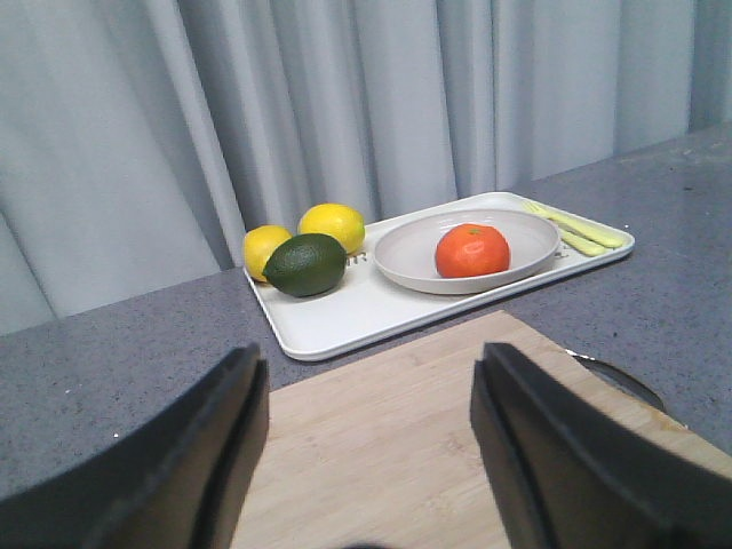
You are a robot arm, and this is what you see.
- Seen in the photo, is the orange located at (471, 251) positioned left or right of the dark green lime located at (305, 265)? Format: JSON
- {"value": "right"}
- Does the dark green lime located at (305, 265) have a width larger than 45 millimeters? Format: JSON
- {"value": true}
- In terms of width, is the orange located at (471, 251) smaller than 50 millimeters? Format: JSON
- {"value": false}
